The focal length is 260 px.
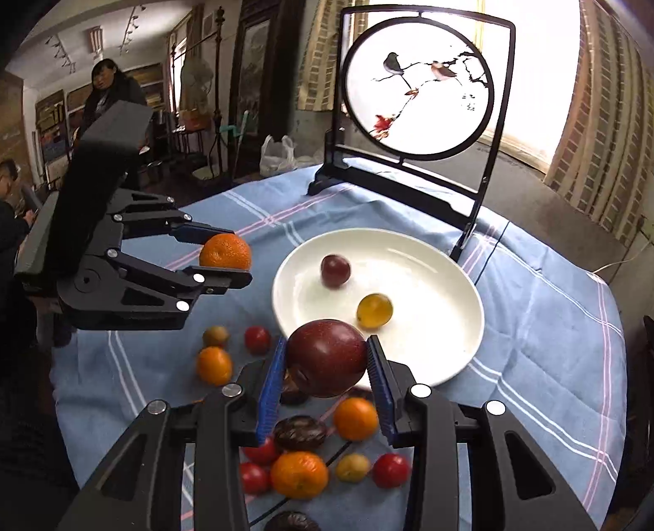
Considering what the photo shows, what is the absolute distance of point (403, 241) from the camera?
0.38 meters

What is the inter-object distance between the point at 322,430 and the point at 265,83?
1711 millimetres

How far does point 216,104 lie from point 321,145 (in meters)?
1.18

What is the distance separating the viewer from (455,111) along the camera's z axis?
350 mm

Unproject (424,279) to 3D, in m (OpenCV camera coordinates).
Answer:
(0.138, 0.019, 0.344)

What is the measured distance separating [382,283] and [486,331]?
0.527ft

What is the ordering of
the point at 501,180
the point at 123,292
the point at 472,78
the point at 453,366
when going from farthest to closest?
the point at 501,180 → the point at 472,78 → the point at 453,366 → the point at 123,292

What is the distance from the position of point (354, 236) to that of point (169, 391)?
0.32 meters

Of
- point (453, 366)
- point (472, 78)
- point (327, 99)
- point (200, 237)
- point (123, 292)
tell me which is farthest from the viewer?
point (327, 99)

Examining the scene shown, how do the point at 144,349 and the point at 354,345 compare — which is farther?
the point at 144,349

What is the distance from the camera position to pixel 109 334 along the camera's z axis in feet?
0.76

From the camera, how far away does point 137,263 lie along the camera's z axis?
0.12m

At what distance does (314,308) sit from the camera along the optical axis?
0.30 m

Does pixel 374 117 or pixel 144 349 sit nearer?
pixel 144 349

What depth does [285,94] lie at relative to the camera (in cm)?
133.2

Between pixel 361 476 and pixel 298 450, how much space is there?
0.05 m

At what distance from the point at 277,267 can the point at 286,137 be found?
3.610 feet

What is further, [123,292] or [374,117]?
[374,117]

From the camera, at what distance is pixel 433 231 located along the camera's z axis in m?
0.48

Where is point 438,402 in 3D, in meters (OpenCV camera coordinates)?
(0.034, 0.041, 0.065)

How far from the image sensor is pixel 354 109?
1.501 ft

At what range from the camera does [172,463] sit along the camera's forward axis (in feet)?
0.15

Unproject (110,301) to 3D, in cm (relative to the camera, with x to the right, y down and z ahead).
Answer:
(-11.0, 1.7, 9.6)
